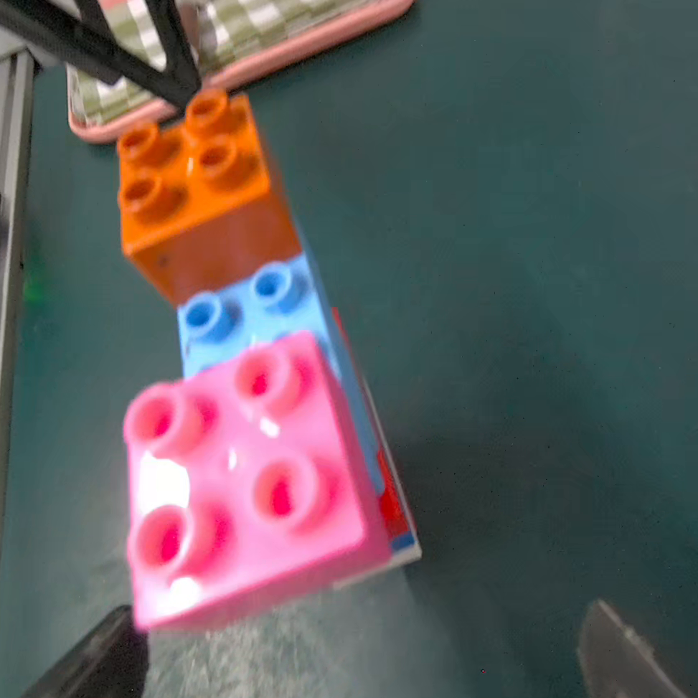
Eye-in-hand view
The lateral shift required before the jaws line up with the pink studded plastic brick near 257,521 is 1.2 cm left.
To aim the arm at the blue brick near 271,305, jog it 1.6 cm left and 5.5 cm up.
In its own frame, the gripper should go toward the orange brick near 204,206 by 3.0 cm left and 7.1 cm up.
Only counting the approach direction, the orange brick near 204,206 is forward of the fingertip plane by 3.9 cm.
